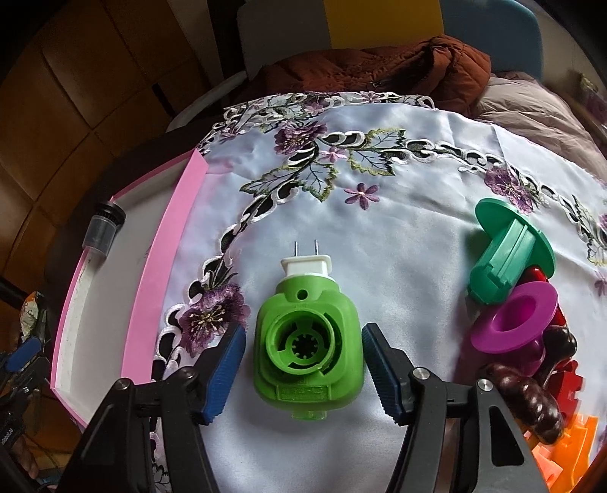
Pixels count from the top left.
Prompt: From where this photo was taken, how far away is pixel (x=409, y=173)? Answer in mm. Just the number.
Response: 173

Prompt: how far away is the embroidered tablecloth at (x=398, y=235) from the camera in this shot
Answer in mm. Just the number.
Response: 148

Prompt: Please tell me the depth of pixel (x=273, y=340) as seen from the camera. Answer in mm. Just the number.
Response: 89

